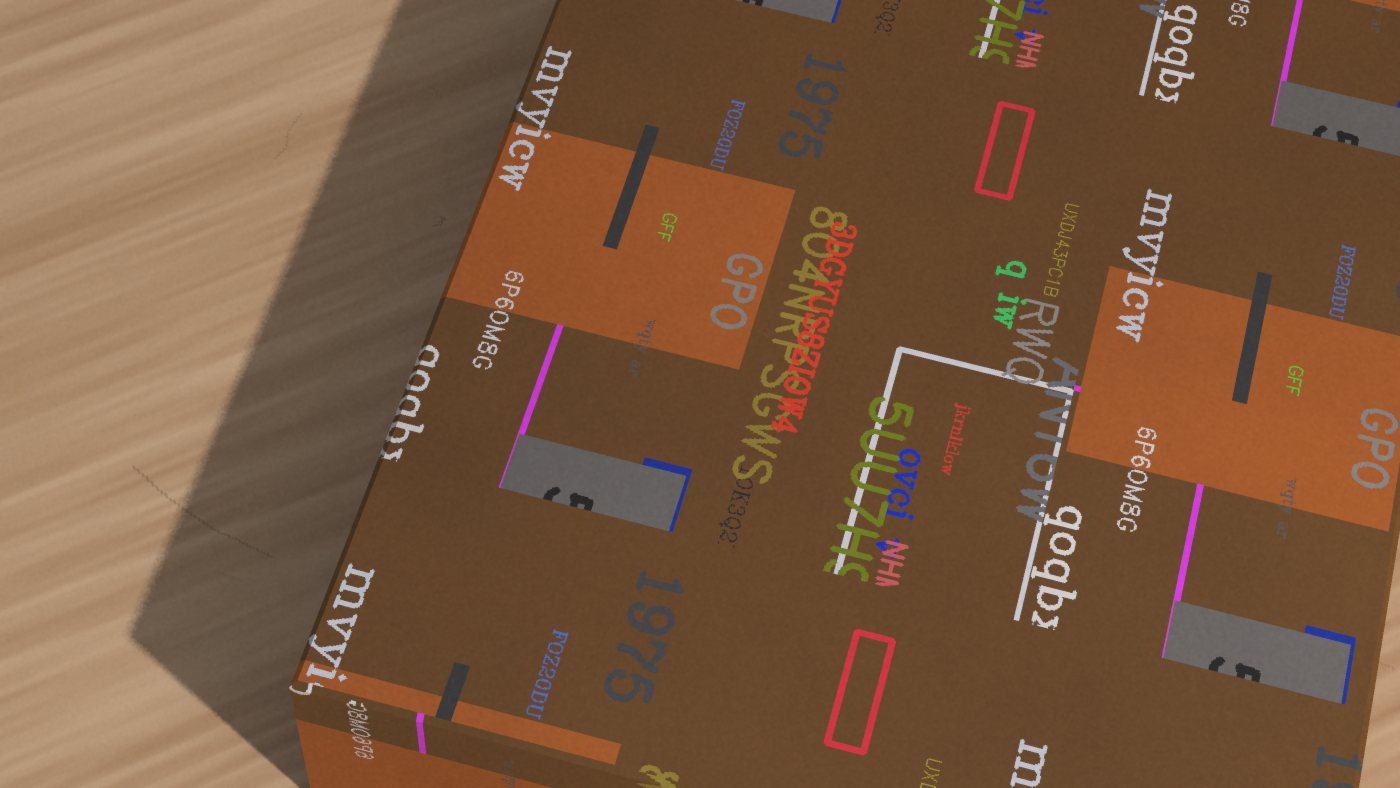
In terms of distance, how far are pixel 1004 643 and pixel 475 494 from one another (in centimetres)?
6.7

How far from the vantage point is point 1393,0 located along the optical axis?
39.1cm

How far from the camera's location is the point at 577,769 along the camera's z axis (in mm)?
328

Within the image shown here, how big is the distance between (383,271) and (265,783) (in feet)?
0.264

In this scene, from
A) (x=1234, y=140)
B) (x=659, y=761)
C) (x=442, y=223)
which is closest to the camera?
(x=659, y=761)

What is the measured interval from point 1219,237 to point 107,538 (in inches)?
6.07

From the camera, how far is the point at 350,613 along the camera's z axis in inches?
13.20

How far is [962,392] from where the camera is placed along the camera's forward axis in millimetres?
355

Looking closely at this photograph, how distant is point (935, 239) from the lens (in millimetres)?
367

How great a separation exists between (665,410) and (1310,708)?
0.087 meters

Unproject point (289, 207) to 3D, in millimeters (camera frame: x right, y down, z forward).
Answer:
(-60, -27, 407)

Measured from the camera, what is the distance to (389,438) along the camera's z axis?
34.8cm

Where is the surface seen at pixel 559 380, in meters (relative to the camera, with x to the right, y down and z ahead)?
(-0.018, -0.002, 0.353)

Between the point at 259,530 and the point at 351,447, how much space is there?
0.018 m

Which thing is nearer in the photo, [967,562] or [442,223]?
[967,562]

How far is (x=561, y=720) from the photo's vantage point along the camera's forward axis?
0.329 m

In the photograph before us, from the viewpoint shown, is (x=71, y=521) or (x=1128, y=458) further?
(x=71, y=521)

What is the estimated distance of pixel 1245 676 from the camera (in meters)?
0.335

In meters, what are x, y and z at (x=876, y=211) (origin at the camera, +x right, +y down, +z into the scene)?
(0.023, -0.024, 0.369)

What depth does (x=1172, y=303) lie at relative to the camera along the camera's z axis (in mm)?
363

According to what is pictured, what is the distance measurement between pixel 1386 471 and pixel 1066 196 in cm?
5.6

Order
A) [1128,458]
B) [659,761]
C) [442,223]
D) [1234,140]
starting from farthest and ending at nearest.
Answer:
[442,223], [1234,140], [1128,458], [659,761]
